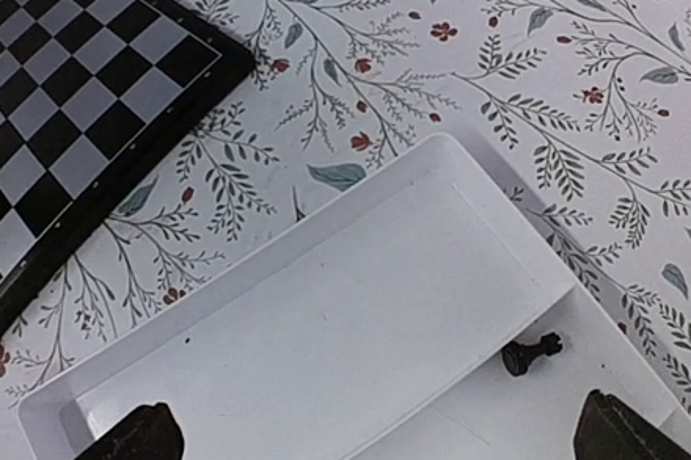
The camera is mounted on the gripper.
The board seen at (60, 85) lies roughly 323 mm from the fingertips.
The horizontal offset in the image from the tool tip to the white compartmented tray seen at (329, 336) is 20 mm to the left.
Measured along the approach axis, the fingertips are short of the white compartmented tray by 133 mm.
